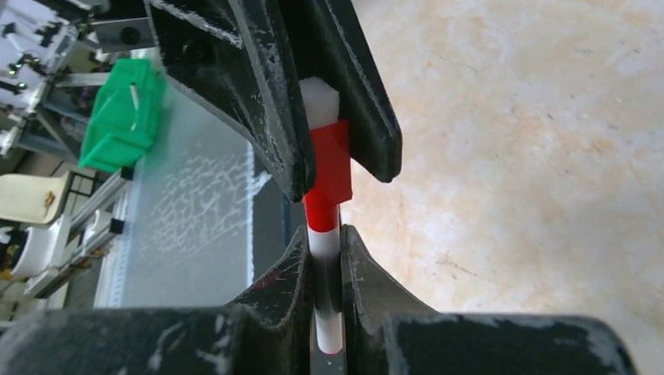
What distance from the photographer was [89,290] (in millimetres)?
771

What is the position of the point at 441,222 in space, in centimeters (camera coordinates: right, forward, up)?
(8.3, 29.2, -2.6)

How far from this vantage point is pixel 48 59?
2764 mm

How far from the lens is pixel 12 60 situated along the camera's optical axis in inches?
99.44

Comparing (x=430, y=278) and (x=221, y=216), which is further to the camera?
(x=221, y=216)

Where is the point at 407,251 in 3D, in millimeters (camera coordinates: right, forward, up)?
(60, 305, -50)

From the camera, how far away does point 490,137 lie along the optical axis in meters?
0.285

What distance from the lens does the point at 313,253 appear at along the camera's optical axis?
108mm

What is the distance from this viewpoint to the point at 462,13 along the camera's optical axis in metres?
0.341

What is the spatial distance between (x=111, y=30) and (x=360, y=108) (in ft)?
0.297

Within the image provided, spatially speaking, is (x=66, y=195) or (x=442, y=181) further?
(x=66, y=195)

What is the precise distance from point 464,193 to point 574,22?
0.144 metres

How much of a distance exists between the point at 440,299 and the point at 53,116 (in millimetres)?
3849

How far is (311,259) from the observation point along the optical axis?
4.29 inches

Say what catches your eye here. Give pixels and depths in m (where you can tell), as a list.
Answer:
- red pen cap [332,156]: 0.087 m
- thin white pen [324,279]

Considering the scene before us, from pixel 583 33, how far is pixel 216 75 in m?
0.262

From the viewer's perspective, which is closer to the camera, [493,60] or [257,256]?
[493,60]

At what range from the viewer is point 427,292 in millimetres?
282
